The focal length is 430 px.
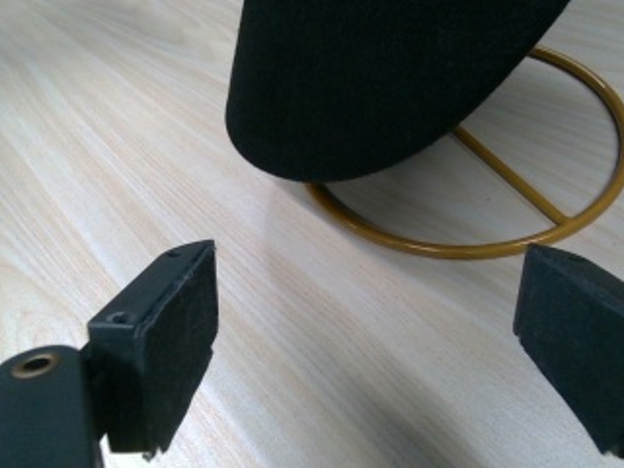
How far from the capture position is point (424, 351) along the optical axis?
14.8cm

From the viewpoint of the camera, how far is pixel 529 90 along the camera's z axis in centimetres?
21.9

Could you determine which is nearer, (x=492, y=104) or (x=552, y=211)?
(x=552, y=211)

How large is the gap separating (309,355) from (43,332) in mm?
113

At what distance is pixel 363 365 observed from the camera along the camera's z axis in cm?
14.8

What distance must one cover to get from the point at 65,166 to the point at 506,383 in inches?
9.64

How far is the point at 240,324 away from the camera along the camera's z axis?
0.545 feet

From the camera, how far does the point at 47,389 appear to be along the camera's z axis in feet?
0.182

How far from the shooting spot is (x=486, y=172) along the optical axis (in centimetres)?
19.1

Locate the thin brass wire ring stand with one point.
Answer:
(537, 234)

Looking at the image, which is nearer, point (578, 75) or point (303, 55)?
point (303, 55)

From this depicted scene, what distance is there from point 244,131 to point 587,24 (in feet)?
0.752

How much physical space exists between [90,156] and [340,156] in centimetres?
18.7

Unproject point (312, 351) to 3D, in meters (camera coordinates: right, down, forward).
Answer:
(0.001, 0.043, 0.155)

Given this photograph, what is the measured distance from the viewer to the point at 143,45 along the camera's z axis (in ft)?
1.030

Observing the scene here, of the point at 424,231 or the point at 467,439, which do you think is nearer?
the point at 467,439

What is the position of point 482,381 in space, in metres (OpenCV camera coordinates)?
(0.057, 0.049, 0.139)

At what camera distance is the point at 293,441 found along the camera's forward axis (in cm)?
13.8
